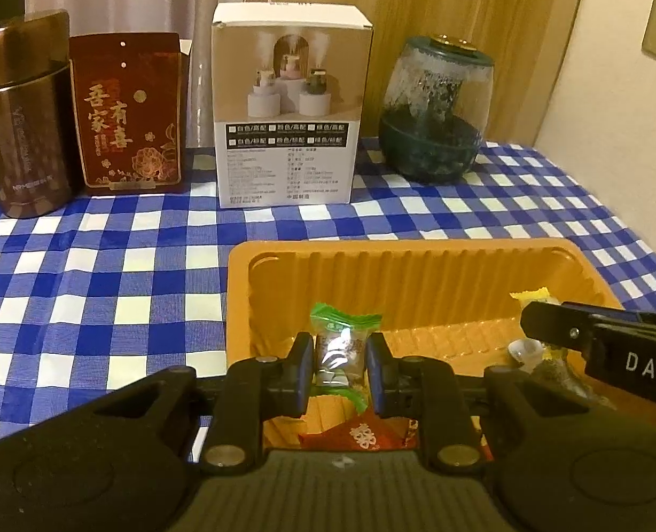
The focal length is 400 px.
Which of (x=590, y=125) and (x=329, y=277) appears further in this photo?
(x=590, y=125)

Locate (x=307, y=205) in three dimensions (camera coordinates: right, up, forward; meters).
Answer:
(-0.021, 0.061, 0.396)

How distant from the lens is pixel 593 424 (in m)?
0.060

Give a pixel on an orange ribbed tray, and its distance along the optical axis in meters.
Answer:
[406, 254], 0.260 meters

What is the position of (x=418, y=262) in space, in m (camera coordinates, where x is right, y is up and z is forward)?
(0.061, 0.002, 0.264)

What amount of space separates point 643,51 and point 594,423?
590 mm

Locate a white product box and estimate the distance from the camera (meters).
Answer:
[289,116], 0.327 meters

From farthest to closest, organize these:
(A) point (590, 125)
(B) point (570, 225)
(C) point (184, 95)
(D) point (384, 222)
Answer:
(A) point (590, 125)
(B) point (570, 225)
(D) point (384, 222)
(C) point (184, 95)

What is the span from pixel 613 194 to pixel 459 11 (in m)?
0.349

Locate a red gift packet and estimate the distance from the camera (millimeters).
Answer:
(131, 116), 316 millimeters

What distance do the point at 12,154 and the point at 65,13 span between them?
142mm

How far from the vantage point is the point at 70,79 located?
0.951 feet

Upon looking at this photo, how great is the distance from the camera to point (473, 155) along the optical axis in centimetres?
43.7

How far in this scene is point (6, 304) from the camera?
24.3 centimetres

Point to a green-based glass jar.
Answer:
(433, 116)

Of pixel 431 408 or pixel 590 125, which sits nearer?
pixel 431 408

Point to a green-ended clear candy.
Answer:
(340, 340)

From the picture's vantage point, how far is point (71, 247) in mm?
302

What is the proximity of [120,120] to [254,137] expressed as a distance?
13.0 centimetres

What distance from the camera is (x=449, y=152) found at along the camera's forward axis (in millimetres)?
414

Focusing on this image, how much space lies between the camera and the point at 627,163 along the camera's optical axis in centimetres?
44.4

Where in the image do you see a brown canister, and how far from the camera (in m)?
(22,121), 0.265 m

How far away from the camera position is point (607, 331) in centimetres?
11.1
